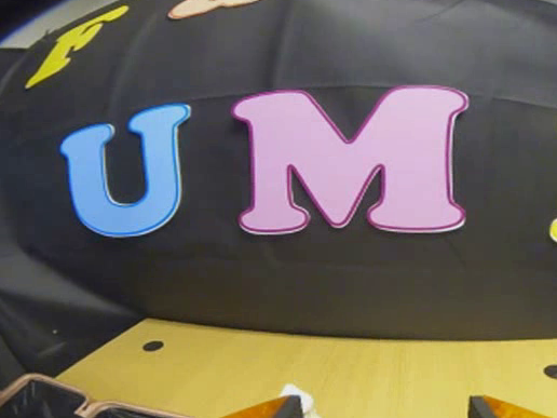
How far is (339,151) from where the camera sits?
0.510 m

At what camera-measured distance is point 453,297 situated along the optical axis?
51.1 cm

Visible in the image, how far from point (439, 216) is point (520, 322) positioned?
0.314 m

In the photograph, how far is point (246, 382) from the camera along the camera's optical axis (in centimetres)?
52.5

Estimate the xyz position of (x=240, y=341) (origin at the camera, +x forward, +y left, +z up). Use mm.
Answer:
(676, 100, -324)

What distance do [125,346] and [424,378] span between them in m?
0.724

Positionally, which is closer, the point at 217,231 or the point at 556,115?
the point at 556,115

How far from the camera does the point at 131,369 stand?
1.956 ft

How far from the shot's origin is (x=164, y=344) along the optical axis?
27.67 inches

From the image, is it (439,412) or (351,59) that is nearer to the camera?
(439,412)

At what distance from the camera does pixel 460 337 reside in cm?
52.8

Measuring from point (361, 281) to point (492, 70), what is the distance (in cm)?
49.4

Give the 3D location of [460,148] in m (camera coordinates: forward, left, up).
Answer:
(0.450, -0.269, 0.124)

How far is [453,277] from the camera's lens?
502 mm

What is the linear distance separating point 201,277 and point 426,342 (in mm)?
499

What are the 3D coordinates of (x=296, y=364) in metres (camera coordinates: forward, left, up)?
(0.567, -0.022, -0.334)

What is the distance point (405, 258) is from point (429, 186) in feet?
0.489

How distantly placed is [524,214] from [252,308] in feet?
1.838

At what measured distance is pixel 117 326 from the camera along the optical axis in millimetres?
789

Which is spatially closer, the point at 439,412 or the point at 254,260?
the point at 439,412

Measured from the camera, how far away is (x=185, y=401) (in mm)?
480
